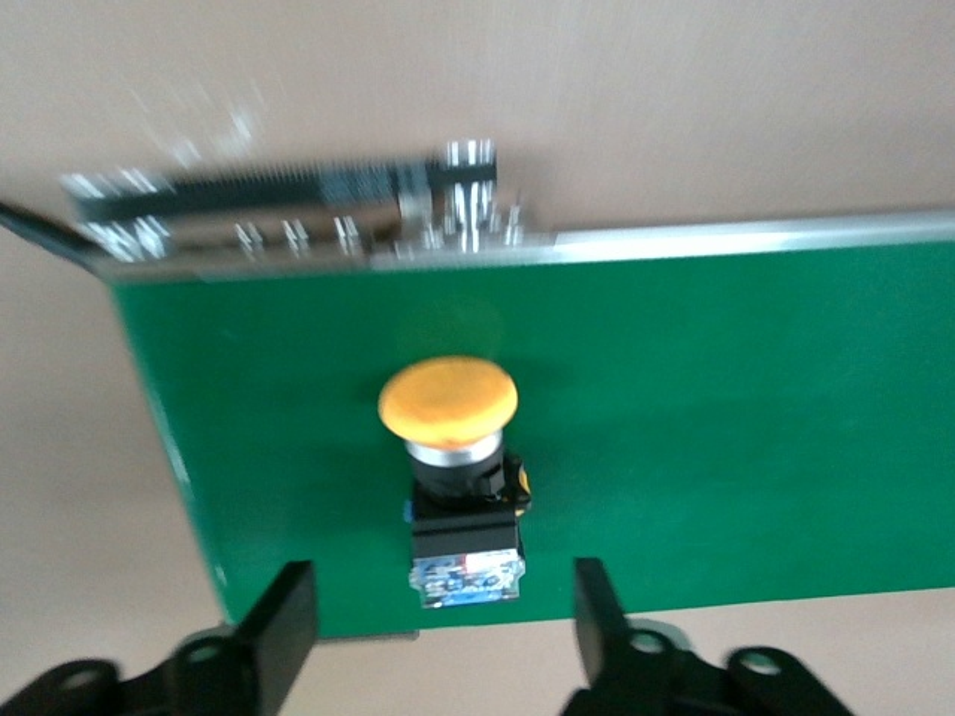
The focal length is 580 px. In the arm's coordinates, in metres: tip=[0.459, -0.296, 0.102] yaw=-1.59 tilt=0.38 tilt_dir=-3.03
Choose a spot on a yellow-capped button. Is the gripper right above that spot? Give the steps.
Yellow-capped button: at (454, 454)
Where the gripper would land: (446, 548)
Offset right in the image ≈ 0.003 m
Offset up in the image ≈ 0.028 m
Image right, in the arm's axes = (cos(yaw), sin(yaw)) = (cos(-1.59), sin(-1.59)) = (-0.019, -1.000)
Image up, in the arm's axes = (-sin(yaw), cos(yaw)) = (1.000, -0.019)
Move = offset right · image right + offset up · image up = 0.003 · (-0.019, -1.000) + 0.028 · (1.000, -0.019) = (0.028, -0.004) m
Target = tip + move = (0.459, -0.296) + (0.028, -0.004) = (0.487, -0.300) m
Length of the move = √(0.028² + (-0.004)²) = 0.028 m
Lined up (within 0.02 m)? 0.028 ≥ 0.02, so no
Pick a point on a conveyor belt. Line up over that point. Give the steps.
Conveyor belt: at (745, 433)
Where the gripper would land: (446, 548)
Offset right in the image ≈ 0.103 m
Offset up in the image ≈ 0.019 m
Image right, in the arm's axes = (cos(yaw), sin(yaw)) = (cos(-1.59), sin(-1.59)) = (-0.019, -1.000)
Image up, in the arm's axes = (-sin(yaw), cos(yaw)) = (1.000, -0.019)
Move = offset right · image right + offset up · image up = 0.103 · (-0.019, -1.000) + 0.019 · (1.000, -0.019) = (0.017, -0.103) m
Target = tip + move = (0.459, -0.296) + (0.017, -0.103) = (0.476, -0.399) m
Length of the move = √(0.017² + (-0.103)²) = 0.104 m
Lined up already (within 0.02 m)? 0.104 ≥ 0.02, so no
